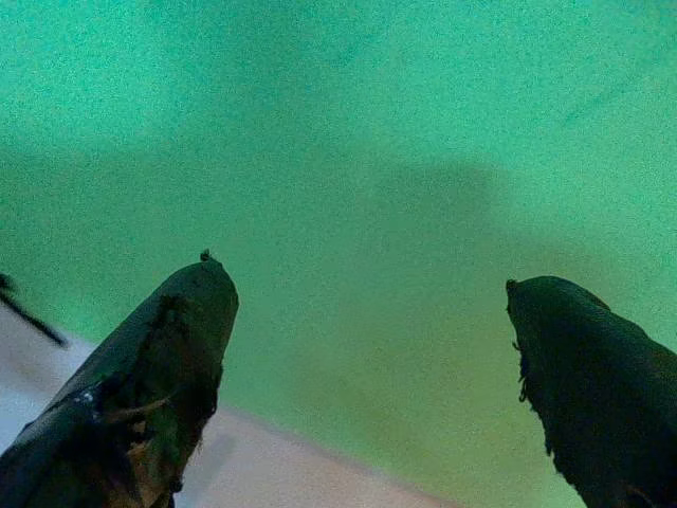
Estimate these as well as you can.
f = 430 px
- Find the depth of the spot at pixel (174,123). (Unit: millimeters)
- About 204 millimeters.
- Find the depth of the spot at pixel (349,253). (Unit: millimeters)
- Estimated at 208 millimeters.
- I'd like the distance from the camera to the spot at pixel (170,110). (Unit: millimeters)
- 202 millimeters.
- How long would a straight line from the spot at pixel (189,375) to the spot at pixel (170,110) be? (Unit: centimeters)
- Just about 16.6 centimeters.
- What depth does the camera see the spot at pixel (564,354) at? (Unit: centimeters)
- The spot at pixel (564,354) sits about 7.6 centimeters away.
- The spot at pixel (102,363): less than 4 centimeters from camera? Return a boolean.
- false
